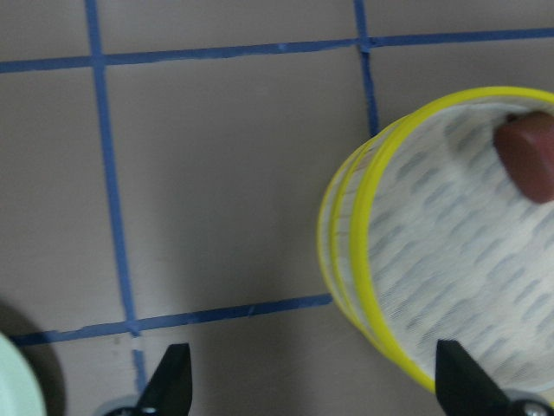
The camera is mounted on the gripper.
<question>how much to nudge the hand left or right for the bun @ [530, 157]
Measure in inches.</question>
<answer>Seen from the wrist camera, the bun @ [530, 157] is offset from the fingertips by 7.6 inches right.</answer>
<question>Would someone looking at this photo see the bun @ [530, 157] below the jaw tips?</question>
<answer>No.</answer>
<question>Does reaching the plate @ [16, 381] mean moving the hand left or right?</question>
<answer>To grasp the plate @ [16, 381], the jaws have to slide left.</answer>
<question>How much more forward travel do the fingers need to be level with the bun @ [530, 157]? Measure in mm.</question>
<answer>The approach depth from the fingertips to the bun @ [530, 157] is about 183 millimeters.</answer>
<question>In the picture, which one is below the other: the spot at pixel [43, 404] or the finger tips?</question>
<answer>The spot at pixel [43, 404] appears below the finger tips in the picture.</answer>
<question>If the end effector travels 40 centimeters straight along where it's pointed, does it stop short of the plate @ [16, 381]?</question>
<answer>no</answer>
